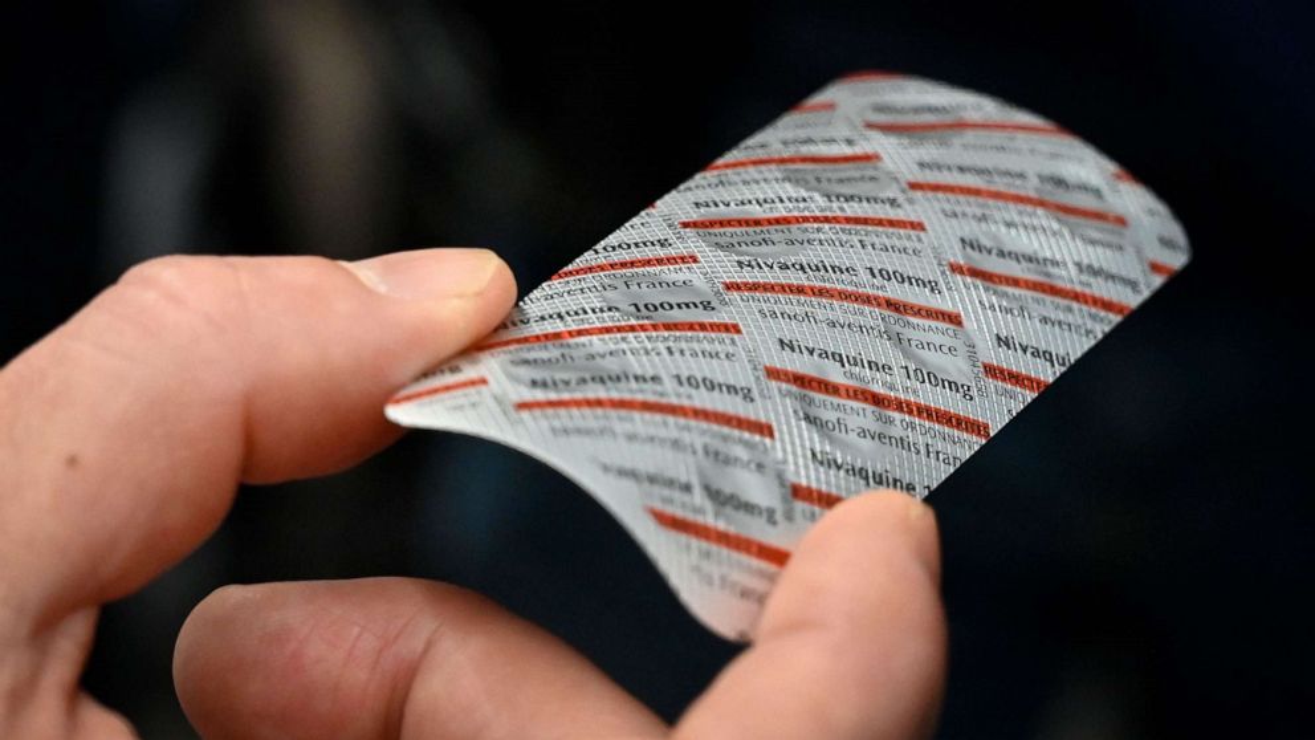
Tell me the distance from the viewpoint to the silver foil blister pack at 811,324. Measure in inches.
8.6 inches

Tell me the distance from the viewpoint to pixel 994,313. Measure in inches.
8.9 inches

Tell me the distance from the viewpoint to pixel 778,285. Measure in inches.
8.7 inches

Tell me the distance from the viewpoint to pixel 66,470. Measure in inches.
7.7 inches

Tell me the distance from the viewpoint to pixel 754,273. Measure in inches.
8.7 inches

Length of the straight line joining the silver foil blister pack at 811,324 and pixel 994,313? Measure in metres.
0.023 metres

